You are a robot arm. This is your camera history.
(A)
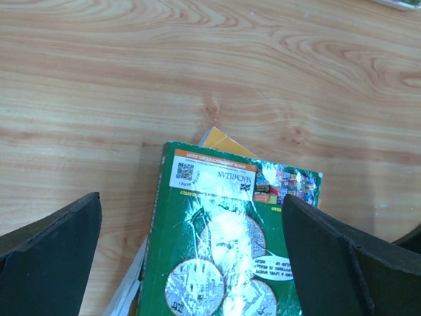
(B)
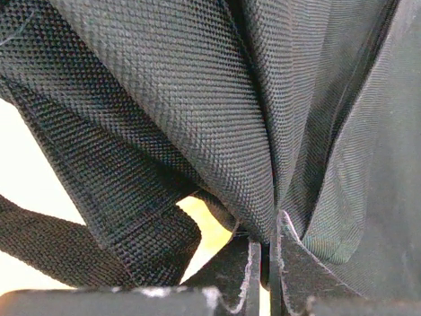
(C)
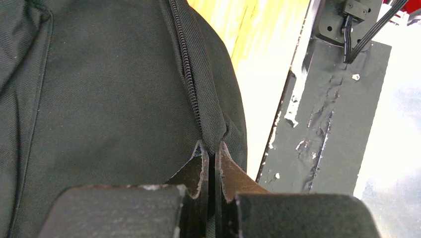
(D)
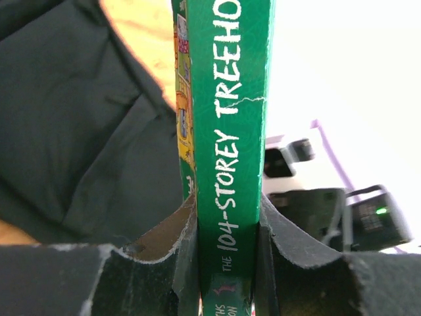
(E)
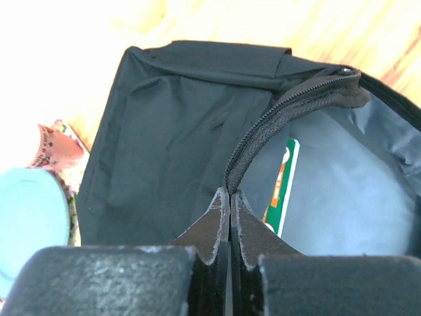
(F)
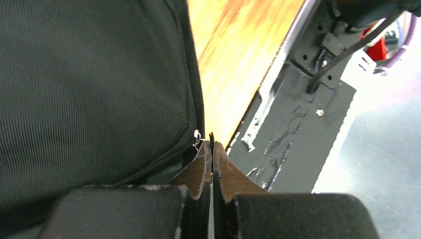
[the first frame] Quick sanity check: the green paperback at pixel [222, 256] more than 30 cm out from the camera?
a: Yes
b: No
b: No
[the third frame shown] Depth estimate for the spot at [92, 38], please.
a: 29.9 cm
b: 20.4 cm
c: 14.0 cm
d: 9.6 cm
b: 20.4 cm
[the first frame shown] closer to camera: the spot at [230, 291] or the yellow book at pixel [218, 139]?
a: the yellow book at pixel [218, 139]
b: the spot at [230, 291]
b: the spot at [230, 291]
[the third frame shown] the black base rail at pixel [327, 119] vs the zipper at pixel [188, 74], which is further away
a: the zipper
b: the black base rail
b: the black base rail
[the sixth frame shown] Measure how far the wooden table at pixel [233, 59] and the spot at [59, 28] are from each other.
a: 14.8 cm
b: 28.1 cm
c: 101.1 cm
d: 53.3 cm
a: 14.8 cm
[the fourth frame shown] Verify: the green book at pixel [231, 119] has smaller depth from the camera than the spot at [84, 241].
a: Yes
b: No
a: Yes
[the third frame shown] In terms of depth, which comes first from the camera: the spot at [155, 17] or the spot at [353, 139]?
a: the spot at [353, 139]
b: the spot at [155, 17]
b: the spot at [155, 17]
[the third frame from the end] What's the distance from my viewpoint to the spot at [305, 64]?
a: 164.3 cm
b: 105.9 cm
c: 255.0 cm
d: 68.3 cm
d: 68.3 cm
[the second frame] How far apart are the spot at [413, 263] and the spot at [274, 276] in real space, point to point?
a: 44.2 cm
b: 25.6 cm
b: 25.6 cm
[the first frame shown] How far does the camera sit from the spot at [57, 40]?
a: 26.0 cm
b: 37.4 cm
a: 26.0 cm
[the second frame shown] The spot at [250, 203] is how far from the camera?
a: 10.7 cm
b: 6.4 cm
a: 10.7 cm
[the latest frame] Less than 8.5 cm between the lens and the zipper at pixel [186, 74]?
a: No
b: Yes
a: No
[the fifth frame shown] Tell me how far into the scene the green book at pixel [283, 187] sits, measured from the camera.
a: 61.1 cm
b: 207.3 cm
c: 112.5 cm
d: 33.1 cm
d: 33.1 cm
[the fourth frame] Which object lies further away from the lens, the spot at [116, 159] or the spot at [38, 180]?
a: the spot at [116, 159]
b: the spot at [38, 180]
a: the spot at [116, 159]
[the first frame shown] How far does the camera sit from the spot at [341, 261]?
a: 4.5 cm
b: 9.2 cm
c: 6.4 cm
b: 9.2 cm
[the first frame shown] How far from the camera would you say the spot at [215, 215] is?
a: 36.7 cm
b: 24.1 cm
b: 24.1 cm
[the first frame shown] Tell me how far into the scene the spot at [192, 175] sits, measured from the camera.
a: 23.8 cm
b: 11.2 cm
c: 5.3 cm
a: 23.8 cm
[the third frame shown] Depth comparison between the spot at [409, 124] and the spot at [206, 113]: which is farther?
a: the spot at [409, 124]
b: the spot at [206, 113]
a: the spot at [409, 124]
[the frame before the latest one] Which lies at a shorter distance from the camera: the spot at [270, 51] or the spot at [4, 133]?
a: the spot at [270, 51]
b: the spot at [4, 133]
a: the spot at [270, 51]
